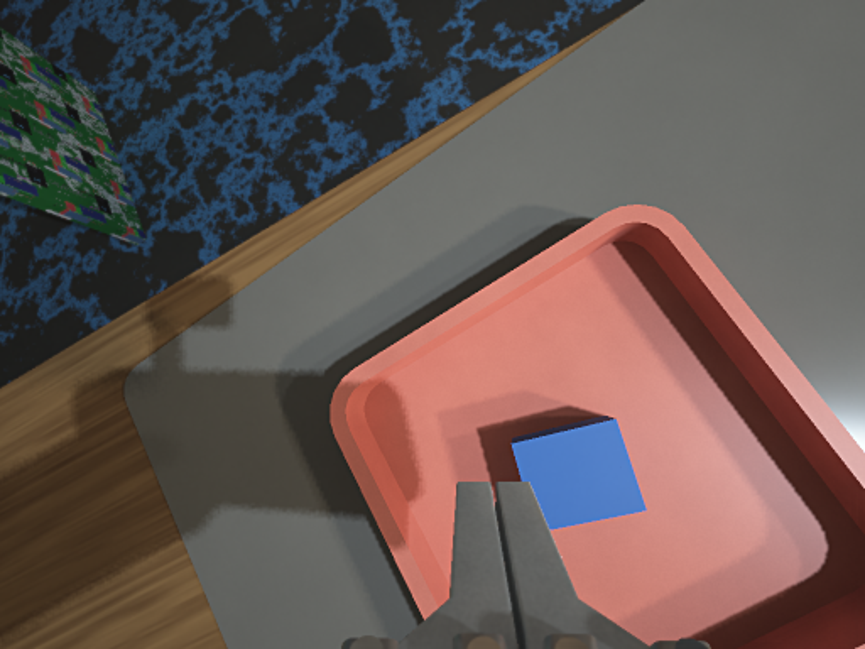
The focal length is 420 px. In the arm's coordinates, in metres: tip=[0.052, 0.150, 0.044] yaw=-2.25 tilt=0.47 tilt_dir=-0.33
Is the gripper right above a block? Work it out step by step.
Block: at (580, 472)
Going straight down, the gripper lands at: (508, 439)
Error right in the picture ~ 0.030 m
Error up in the picture ~ -0.010 m
Picture right, in the arm's axes = (cos(yaw), sin(yaw)) = (cos(-2.25), sin(-2.25)) = (-0.628, -0.778)
Picture up, in the arm's axes = (-sin(yaw), cos(yaw)) = (0.778, -0.628)
Move = error right * picture right + error up * picture up = 0.030 * (-0.628, -0.778) + (-0.010) * (0.778, -0.628) = (-0.027, -0.017) m
Goal = tip + move = (0.052, 0.150) + (-0.027, -0.017) = (0.025, 0.133) m
Length of the move = sqrt((-0.027)**2 + (-0.017)**2) = 0.032 m
Lined up (within 0.02 m)? 0.032 >= 0.02, so no
